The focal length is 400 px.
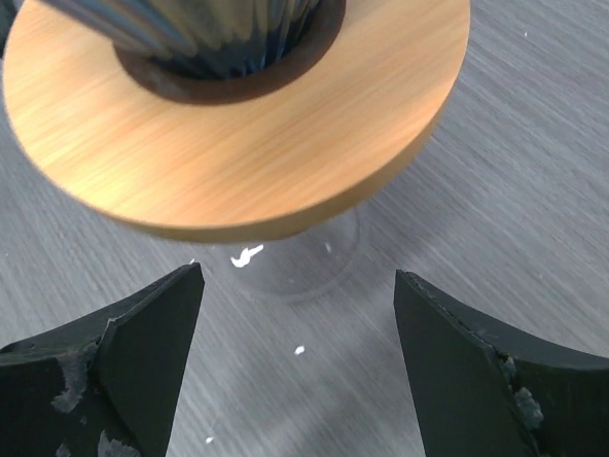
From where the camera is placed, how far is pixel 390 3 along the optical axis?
0.309 ft

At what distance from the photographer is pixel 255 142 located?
0.274ft

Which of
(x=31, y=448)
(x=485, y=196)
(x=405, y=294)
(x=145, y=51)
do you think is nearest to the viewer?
(x=31, y=448)

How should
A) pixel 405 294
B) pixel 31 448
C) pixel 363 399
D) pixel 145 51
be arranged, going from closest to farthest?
pixel 31 448 → pixel 145 51 → pixel 405 294 → pixel 363 399

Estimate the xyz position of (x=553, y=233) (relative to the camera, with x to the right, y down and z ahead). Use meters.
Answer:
(0.137, 0.003, 0.220)

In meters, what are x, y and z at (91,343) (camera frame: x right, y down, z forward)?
(-0.042, 0.023, 0.079)

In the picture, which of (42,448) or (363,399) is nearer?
(42,448)

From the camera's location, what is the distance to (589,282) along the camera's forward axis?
20.8 centimetres

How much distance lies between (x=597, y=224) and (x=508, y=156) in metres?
0.060

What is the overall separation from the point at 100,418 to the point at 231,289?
147mm

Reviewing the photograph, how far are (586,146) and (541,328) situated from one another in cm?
11.5

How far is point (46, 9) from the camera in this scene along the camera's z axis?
0.351ft

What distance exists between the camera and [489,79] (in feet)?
0.856

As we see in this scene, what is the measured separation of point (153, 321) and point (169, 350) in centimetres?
1.7

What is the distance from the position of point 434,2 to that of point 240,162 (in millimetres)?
59

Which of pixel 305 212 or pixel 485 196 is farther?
pixel 485 196

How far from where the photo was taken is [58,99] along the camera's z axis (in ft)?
0.309

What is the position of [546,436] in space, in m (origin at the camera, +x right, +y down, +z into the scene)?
(0.037, 0.032, 0.062)

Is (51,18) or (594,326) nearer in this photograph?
(51,18)

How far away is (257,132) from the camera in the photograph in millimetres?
84

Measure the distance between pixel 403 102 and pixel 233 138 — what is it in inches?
1.43

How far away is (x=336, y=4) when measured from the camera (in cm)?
9.4

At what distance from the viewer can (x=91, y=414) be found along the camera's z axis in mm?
75
